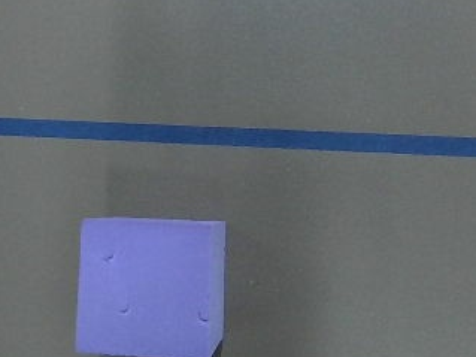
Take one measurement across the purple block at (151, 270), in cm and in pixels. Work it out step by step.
True span ≈ 6.1 cm
Opposite edges: (148, 356), (154, 219)
Span in pixels = √((154 − 148)² + (356 − 219)²) = 137 px
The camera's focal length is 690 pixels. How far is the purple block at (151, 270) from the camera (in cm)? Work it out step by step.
Depth = focal length × true span ÷ span in pixels = 690 × 6.1 ÷ 137 = 30.7 cm
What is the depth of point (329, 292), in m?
0.36
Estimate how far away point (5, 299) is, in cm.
38.0
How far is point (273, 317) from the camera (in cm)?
36.1
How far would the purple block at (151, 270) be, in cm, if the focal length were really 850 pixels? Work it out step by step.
Depth = focal length × true span ÷ span in pixels = 850 × 6.1 ÷ 137 = 37.8 cm
